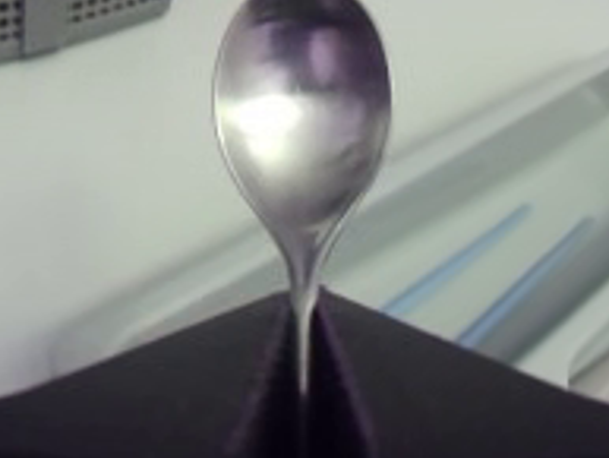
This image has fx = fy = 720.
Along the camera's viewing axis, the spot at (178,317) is 215 mm out.
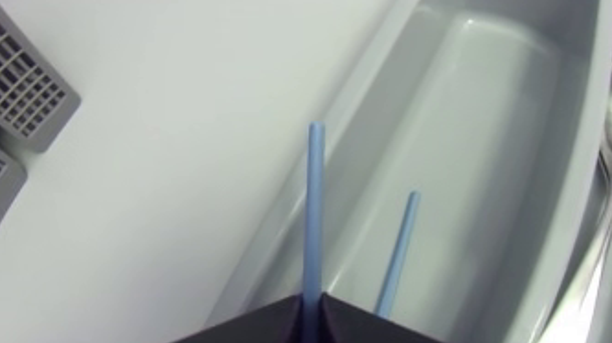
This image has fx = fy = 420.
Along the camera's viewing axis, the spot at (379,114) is 167 mm out.
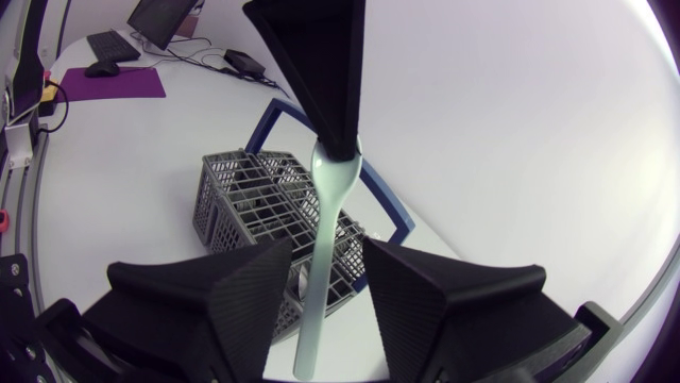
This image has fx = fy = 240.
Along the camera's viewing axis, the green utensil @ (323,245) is 129 mm out.
